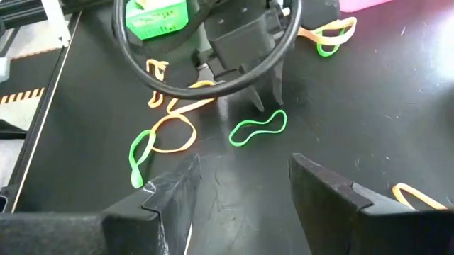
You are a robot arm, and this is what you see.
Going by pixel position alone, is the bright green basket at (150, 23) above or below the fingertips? above
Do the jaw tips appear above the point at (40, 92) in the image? no
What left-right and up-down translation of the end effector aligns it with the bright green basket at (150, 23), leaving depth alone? 13.3 centimeters left, 8.0 centimeters up
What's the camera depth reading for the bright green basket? 37.3 centimeters
